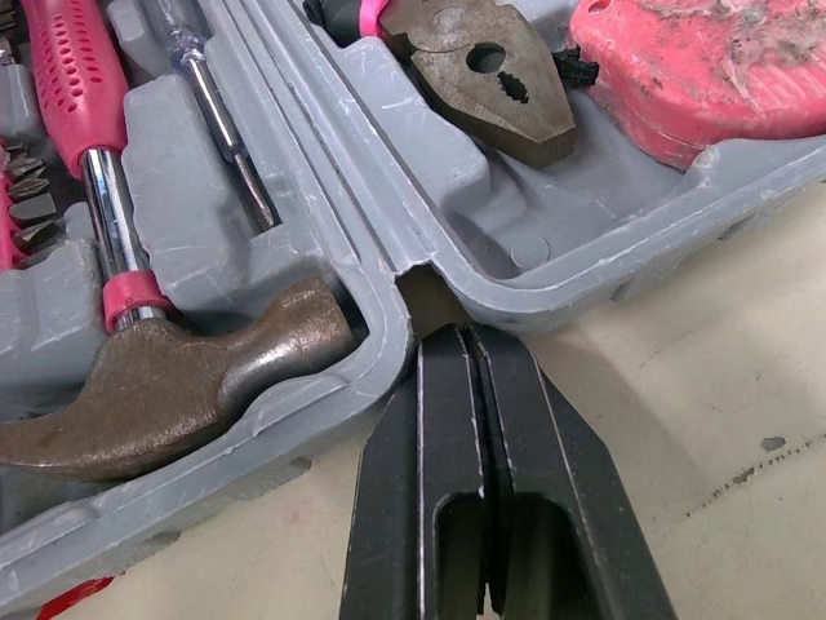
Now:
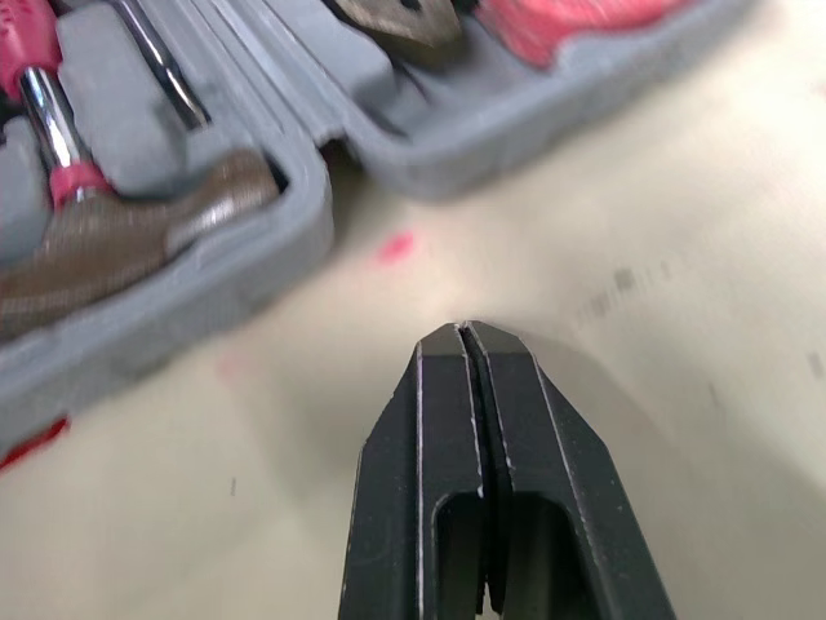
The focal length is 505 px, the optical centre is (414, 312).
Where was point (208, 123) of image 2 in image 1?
[275, 228]
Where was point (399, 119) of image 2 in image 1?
[493, 228]
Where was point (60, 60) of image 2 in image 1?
[125, 141]
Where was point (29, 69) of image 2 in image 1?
[93, 151]
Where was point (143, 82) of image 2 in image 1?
[208, 173]
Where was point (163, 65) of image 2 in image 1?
[232, 148]
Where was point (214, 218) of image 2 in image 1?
[277, 368]
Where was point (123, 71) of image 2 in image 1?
[187, 162]
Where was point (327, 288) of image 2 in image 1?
hidden
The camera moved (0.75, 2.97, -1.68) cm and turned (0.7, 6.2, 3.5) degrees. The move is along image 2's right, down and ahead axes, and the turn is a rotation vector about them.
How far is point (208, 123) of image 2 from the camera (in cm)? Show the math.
In image 1: (275, 228)
Lens distortion: small
Corrected for the turn = (275, 228) rotated by (-0.7, -6.2, -3.5) degrees = (210, 242)
Disparity in y = 242 - 123 = 119 px
Pixels from centre = 242 - 312 = -70 px
Depth = (focal length * move down - pixels from centre * move ahead) / disparity = (505 * 2.97 - (-70) * (-1.68)) / 119 = (1499.85 - 117.6) / 119 = 1382.25 / 119 = 11.6 cm
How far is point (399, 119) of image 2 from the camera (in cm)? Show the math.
In image 1: (493, 228)
Lens distortion: small
Corrected for the turn = (493, 228) rotated by (-0.7, -6.2, -3.5) degrees = (433, 232)
Disparity in y = 232 - 119 = 113 px
Pixels from centre = 232 - 312 = -80 px
Depth = (focal length * move down - pixels from centre * move ahead) / disparity = (505 * 2.97 - (-80) * (-1.68)) / 113 = (1499.85 - 134.4) / 113 = 1365.45 / 113 = 12.1 cm
